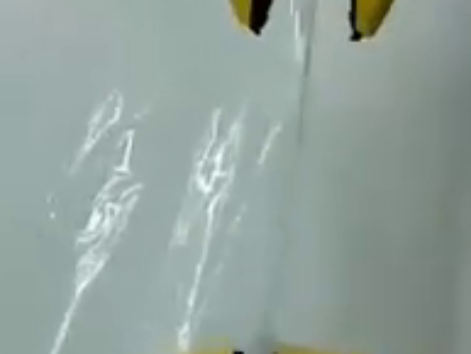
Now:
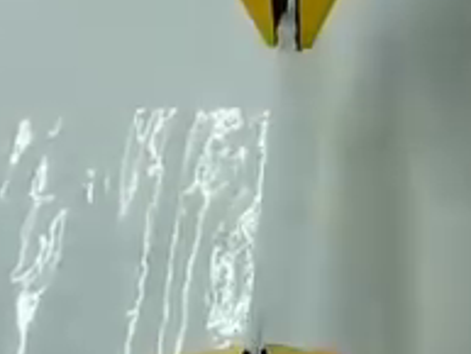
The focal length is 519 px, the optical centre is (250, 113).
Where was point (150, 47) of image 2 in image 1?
[218, 60]
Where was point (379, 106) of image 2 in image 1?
[433, 136]
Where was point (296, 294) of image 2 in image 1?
[341, 304]
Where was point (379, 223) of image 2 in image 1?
[425, 245]
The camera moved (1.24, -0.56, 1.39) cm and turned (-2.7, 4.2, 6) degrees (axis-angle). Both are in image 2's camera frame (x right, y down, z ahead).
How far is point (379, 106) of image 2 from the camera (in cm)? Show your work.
Match in image 1: (433, 136)
Lens distortion: too large to triangulate
Depth ≈ 24.7 cm
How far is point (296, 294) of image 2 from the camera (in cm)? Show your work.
Match in image 1: (341, 304)
Lens distortion: too large to triangulate
Depth ≈ 20.1 cm
